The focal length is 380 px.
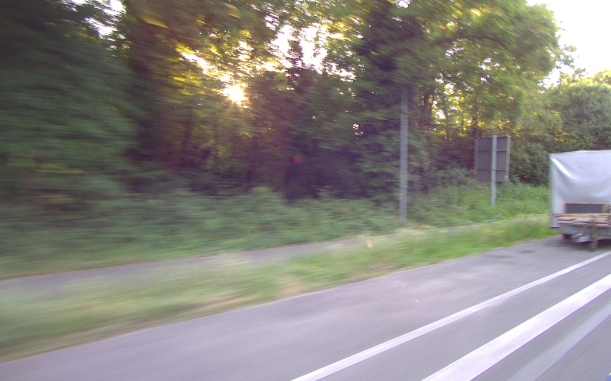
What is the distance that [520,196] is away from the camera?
2348 cm

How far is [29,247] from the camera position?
7.40 metres

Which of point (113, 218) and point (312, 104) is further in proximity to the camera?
point (312, 104)

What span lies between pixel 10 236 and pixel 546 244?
482 inches

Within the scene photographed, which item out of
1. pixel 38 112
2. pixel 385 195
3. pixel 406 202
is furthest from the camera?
pixel 406 202

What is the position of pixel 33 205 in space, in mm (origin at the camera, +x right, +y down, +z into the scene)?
(-5911, 319, 8507)

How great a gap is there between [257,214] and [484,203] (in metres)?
14.1

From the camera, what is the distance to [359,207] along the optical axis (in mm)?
13628

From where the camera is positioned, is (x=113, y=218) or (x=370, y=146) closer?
(x=113, y=218)

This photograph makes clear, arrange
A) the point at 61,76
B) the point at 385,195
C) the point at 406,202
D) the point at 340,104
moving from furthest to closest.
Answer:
the point at 406,202, the point at 385,195, the point at 340,104, the point at 61,76

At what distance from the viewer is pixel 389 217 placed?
45.6 ft

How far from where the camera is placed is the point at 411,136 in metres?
15.2

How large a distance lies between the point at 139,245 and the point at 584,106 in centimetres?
3731

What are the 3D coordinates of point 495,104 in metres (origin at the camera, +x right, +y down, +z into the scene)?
(8.26, -3.59, 16.41)

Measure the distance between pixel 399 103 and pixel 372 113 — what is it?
112cm

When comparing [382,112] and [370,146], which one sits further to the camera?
[370,146]

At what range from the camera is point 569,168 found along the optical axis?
32.7ft

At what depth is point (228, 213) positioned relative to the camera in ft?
37.2

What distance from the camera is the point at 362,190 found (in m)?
16.1

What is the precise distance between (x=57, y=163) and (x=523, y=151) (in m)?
29.9

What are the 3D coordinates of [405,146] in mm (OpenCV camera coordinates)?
(3899, -1664, 14848)

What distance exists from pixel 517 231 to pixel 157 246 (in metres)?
9.83

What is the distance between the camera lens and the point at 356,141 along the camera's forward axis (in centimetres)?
1542
